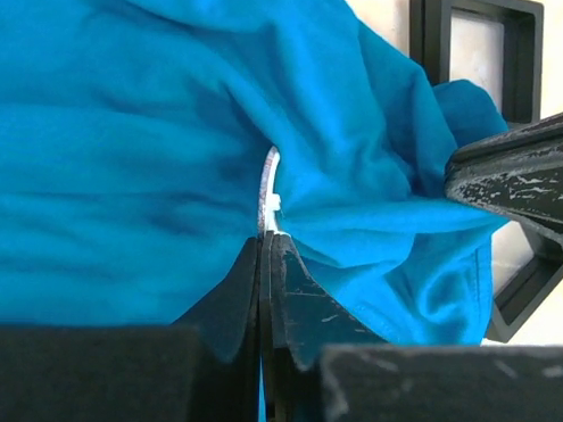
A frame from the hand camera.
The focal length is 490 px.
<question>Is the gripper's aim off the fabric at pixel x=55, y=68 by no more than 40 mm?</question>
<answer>no</answer>
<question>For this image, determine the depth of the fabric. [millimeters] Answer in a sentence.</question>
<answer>Measured from the camera, the fabric is 175 mm away.</answer>
